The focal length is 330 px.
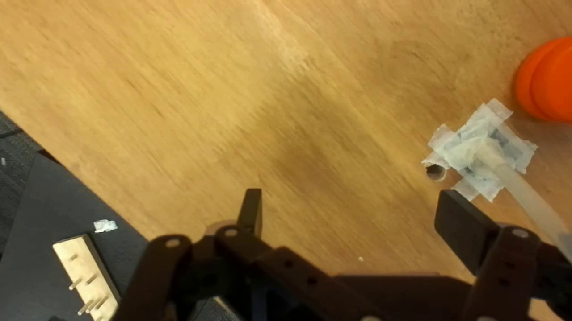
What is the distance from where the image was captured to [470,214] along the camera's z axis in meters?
0.131

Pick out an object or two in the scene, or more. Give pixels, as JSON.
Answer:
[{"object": "taped stick", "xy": [527, 192]}]

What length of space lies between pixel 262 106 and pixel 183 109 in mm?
42

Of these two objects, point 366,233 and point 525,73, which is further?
point 366,233

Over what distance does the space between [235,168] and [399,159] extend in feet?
0.286

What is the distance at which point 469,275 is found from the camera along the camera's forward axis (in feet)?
0.613

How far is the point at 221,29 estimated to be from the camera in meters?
0.158

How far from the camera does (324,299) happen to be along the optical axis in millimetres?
77

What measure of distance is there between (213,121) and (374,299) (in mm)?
121

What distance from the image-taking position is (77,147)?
0.183 metres

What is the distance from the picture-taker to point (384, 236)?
184 mm

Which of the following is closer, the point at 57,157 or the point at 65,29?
the point at 65,29

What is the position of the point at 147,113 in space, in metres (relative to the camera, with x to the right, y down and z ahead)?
(-0.074, -0.026, 0.174)

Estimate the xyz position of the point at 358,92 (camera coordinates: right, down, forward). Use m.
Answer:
(0.035, -0.035, 0.162)

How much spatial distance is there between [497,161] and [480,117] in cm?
2.5

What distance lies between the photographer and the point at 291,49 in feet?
0.520

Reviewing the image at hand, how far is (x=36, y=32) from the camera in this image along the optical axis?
0.166 m

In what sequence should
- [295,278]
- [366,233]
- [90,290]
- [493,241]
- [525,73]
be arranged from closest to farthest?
1. [295,278]
2. [493,241]
3. [525,73]
4. [366,233]
5. [90,290]
